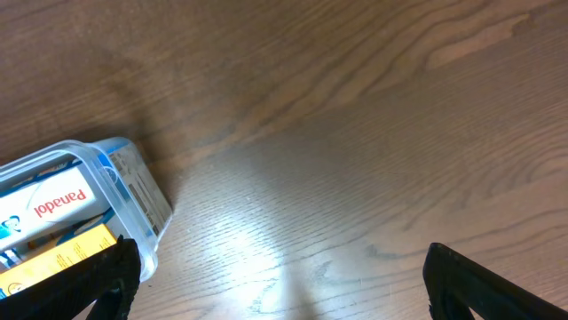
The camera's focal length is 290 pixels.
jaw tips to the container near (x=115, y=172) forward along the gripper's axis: 15.2 cm
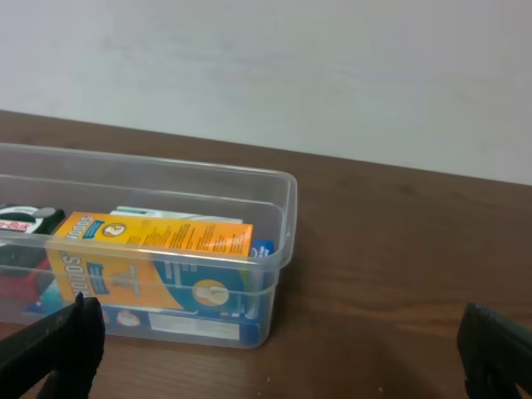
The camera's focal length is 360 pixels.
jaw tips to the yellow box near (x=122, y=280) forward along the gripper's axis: 12.8 cm
